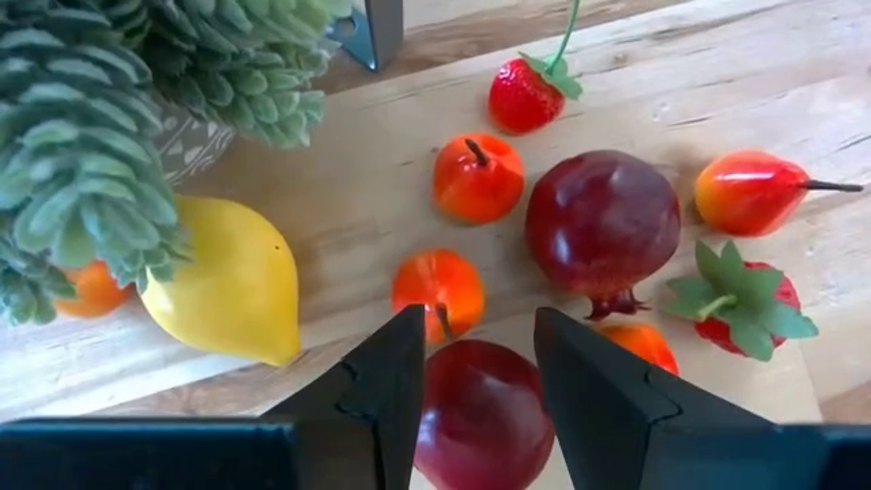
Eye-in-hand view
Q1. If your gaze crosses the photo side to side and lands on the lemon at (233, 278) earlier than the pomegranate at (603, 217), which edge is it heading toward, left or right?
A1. right

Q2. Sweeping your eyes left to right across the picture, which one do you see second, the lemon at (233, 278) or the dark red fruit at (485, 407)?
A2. the dark red fruit

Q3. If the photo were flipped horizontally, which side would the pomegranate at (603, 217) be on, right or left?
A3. left

